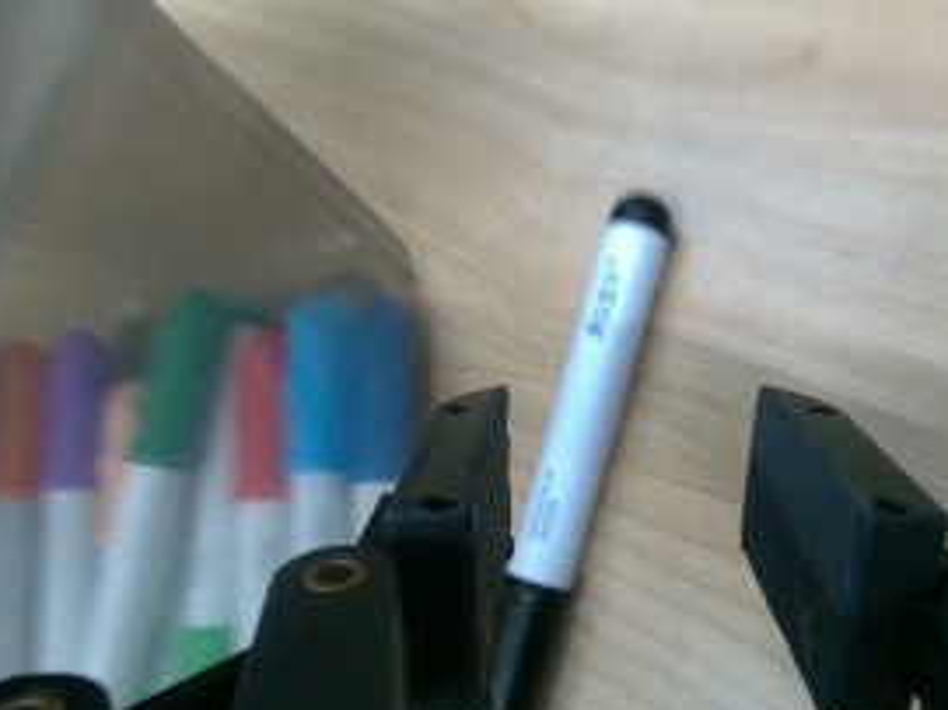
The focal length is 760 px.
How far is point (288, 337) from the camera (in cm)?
17.5
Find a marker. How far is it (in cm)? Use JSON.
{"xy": [634, 239], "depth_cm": 16.7}
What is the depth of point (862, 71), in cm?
16.8
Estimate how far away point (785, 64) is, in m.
0.176
